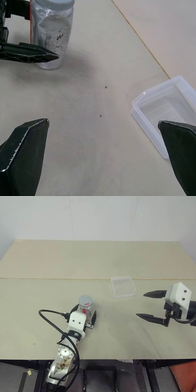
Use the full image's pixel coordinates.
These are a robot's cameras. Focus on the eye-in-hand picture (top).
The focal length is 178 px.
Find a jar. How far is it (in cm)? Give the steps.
Location: (52, 31)
Opposite edges: (31, 35), (70, 35)
Size in pixels = 70 - 31 = 39 px
Actual size: about 5.1 cm
Distance = focal length * actual size / size in pixels = 178 * 5.1 / 39 = 23.3 cm
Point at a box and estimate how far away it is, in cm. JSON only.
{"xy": [176, 116], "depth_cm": 29.1}
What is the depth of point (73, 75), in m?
0.280
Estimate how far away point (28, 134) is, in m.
0.074
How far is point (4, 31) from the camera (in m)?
0.221
